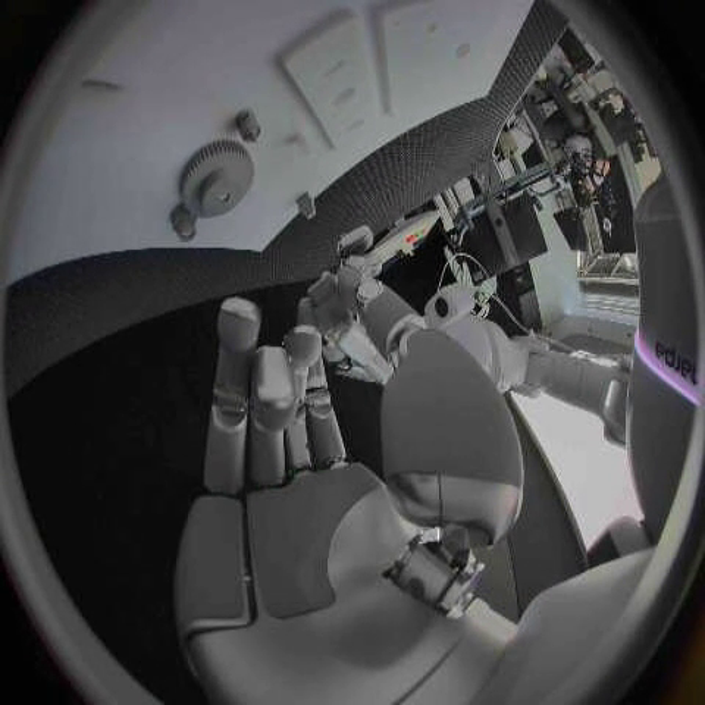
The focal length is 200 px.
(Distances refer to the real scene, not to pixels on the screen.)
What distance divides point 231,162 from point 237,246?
5.18 inches

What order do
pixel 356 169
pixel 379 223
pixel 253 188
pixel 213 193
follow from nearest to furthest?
pixel 213 193
pixel 253 188
pixel 356 169
pixel 379 223

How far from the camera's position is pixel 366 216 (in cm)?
41.8

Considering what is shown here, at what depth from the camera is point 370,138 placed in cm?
17.4

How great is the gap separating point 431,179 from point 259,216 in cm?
40.0

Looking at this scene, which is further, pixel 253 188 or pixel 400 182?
pixel 400 182

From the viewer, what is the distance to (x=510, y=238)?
0.783 meters

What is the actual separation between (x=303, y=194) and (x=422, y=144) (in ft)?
0.650

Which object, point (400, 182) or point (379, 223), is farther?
point (379, 223)

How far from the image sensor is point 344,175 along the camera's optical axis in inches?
9.10

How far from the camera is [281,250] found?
332 millimetres

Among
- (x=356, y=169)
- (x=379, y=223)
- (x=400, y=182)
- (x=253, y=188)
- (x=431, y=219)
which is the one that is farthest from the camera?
(x=431, y=219)

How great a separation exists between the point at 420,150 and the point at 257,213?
26.4 cm

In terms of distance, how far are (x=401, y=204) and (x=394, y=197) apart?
0.270 ft

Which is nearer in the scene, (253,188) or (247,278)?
(253,188)

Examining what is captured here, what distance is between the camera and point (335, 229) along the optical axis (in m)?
0.395

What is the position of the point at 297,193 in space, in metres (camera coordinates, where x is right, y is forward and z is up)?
(-0.060, 0.205, 0.154)

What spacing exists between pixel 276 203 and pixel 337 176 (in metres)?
0.083

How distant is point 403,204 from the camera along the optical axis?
460 millimetres

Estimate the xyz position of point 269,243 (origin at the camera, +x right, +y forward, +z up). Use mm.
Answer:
(-122, 280, 138)

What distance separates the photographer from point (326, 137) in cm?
14.5

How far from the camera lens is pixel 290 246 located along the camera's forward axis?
33.8cm

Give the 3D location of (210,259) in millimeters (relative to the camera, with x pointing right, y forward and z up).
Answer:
(-176, 210, 97)
